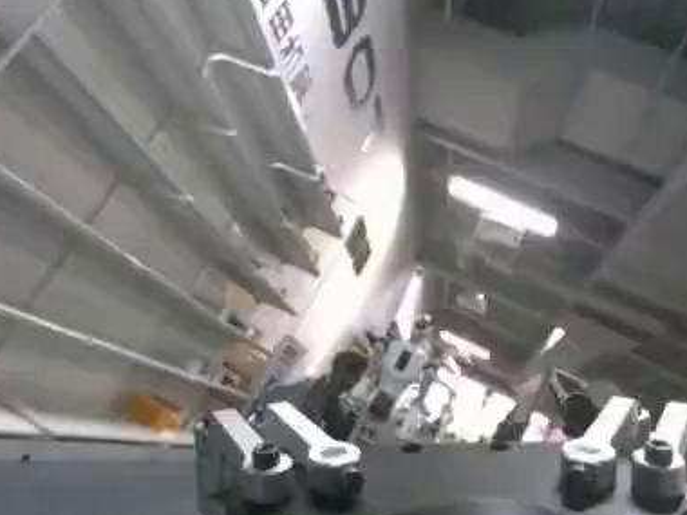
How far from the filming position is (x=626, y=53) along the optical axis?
447.9 centimetres

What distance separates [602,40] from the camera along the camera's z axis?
14.949ft

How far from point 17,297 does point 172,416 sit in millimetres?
1460

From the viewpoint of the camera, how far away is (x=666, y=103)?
14.756ft

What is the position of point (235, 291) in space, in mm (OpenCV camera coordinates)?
(-658, 213, 3870)

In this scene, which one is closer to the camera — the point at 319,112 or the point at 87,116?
the point at 87,116

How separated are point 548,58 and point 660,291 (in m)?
3.346

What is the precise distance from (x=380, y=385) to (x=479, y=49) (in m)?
2.953

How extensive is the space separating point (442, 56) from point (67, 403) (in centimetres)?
404.0

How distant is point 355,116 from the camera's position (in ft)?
15.618

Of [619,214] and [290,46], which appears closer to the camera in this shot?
[290,46]

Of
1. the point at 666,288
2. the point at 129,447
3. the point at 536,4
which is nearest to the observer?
the point at 129,447

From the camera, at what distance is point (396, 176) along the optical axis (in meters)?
6.835

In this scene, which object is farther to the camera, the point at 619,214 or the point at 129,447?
the point at 619,214

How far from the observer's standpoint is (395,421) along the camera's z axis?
5.105 meters

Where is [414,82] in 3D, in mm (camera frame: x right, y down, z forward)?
(714, -1725, 5831)

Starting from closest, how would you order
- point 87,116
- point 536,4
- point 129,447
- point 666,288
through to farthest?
point 87,116
point 129,447
point 536,4
point 666,288

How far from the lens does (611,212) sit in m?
5.902

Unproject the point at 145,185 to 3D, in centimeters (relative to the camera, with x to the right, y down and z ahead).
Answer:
(-77.0, -28.6, 246.6)

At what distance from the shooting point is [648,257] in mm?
5876

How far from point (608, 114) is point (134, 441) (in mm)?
4415

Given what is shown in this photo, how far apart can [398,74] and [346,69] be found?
1.274 metres

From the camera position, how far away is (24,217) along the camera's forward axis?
79.55 inches
